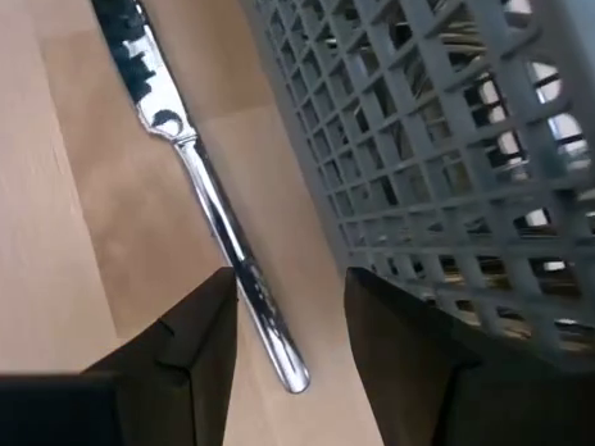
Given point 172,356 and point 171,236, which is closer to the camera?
point 172,356

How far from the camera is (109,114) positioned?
16.4 centimetres

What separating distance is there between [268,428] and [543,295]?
0.123 metres

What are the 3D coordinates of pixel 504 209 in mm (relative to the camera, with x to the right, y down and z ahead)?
(47, -3, 101)

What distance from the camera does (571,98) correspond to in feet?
0.252

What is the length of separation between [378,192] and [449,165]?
0.035 metres

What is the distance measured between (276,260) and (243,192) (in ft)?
0.107

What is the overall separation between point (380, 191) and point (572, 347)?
0.222 feet

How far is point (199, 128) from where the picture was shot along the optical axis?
0.175 meters

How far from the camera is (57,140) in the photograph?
15.8cm

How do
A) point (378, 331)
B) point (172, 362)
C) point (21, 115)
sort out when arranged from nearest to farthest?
point (172, 362)
point (378, 331)
point (21, 115)

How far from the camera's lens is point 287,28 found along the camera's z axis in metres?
0.155

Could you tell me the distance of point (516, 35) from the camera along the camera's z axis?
81 millimetres

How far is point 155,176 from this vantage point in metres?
0.168

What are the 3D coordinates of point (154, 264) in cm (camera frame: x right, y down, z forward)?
(-5.9, 1.7, 16.6)

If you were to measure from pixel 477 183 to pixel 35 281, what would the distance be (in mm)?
156

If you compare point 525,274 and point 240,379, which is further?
point 240,379

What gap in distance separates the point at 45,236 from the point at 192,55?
0.320 ft

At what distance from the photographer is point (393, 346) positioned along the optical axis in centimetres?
8.0

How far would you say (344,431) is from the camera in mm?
186

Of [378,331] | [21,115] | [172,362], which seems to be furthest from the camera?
[21,115]

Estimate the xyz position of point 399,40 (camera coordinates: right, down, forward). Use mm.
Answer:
(27, -49, 114)

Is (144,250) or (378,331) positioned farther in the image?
(144,250)
